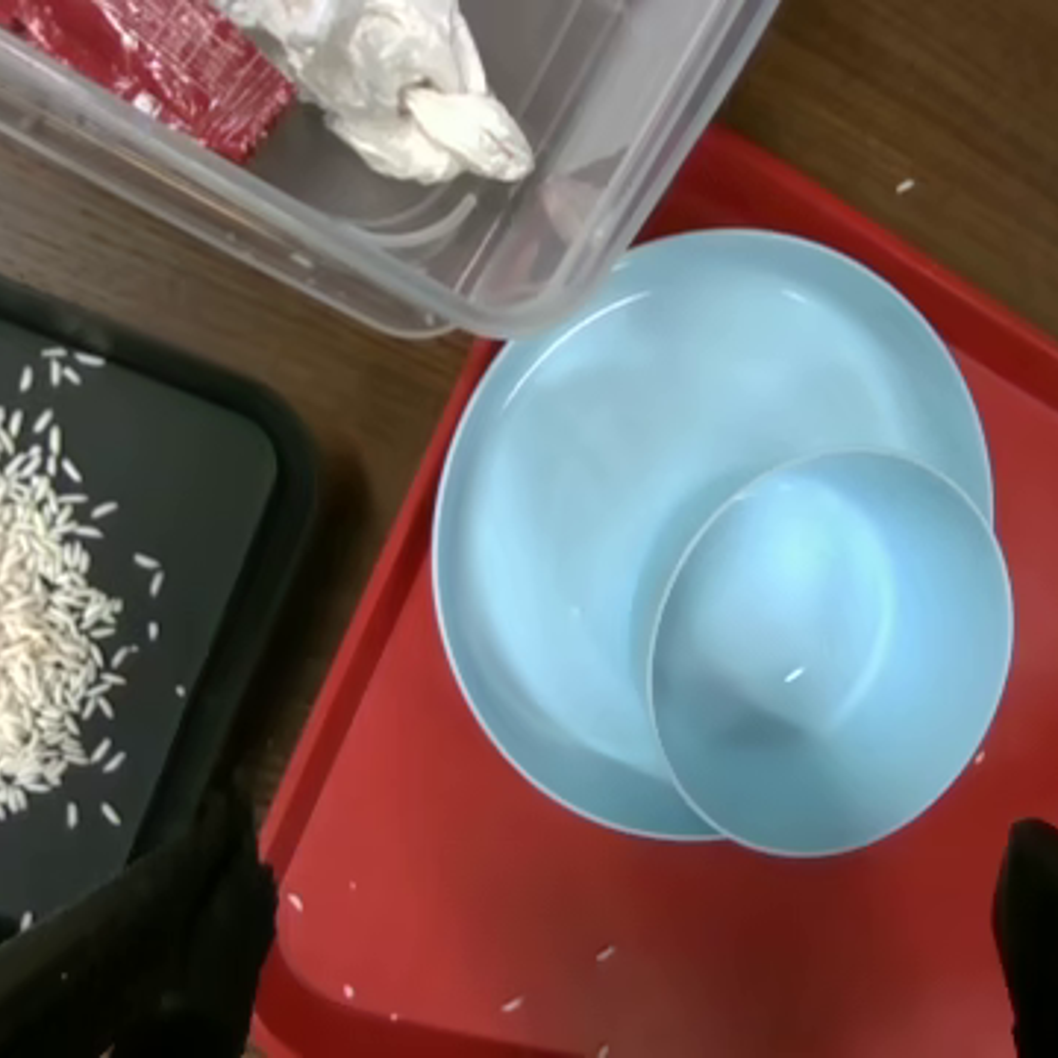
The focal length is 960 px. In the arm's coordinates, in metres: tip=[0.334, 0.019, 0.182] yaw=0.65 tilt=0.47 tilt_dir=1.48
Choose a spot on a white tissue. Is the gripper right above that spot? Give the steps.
White tissue: at (380, 57)
Where the gripper would land: (417, 577)
Gap right in the image ≈ -0.011 m
Gap up in the image ≈ 0.128 m
Image right, in the arm's axes = (cos(yaw), sin(yaw)) = (cos(0.65), sin(0.65)) = (0.796, 0.605)
Image up, in the arm's axes = (-sin(yaw), cos(yaw)) = (-0.605, 0.796)
Move = gap right · image right + gap up · image up = -0.011 · (0.796, 0.605) + 0.128 · (-0.605, 0.796) = (-0.086, 0.095) m
Target = tip + move = (0.334, 0.019) + (-0.086, 0.095) = (0.248, 0.114) m
Length of the move = √((-0.086)² + 0.095²) = 0.128 m
Lined up (within 0.02 m)? 0.128 ≥ 0.02, so no
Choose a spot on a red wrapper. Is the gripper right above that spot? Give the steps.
Red wrapper: at (157, 48)
Where the gripper would land: (417, 577)
Gap right in the image ≈ -0.059 m
Gap up in the image ≈ 0.125 m
Image right, in the arm's axes = (cos(yaw), sin(yaw)) = (cos(0.65), sin(0.65)) = (0.796, 0.605)
Image up, in the arm's axes = (-sin(yaw), cos(yaw)) = (-0.605, 0.796)
Move = gap right · image right + gap up · image up = -0.059 · (0.796, 0.605) + 0.125 · (-0.605, 0.796) = (-0.123, 0.064) m
Target = tip + move = (0.334, 0.019) + (-0.123, 0.064) = (0.211, 0.083) m
Length of the move = √((-0.123)² + 0.064²) = 0.139 m
Lined up (within 0.02 m)? 0.139 ≥ 0.02, so no
